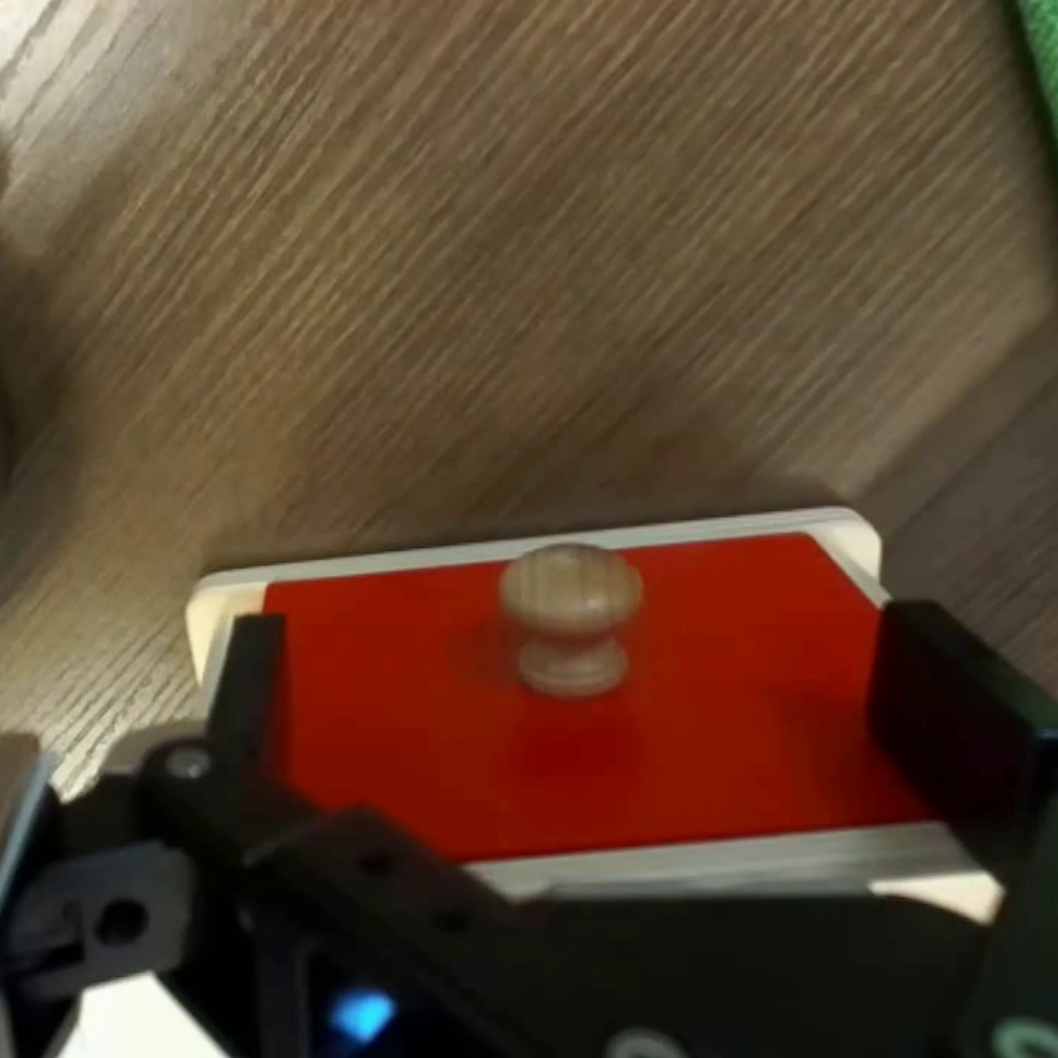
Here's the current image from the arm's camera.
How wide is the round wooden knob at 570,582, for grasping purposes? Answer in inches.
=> Probably around 0.7 in.
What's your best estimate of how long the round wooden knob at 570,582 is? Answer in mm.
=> Approximately 26 mm.
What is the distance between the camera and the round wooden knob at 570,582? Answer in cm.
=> That's 18.0 cm.
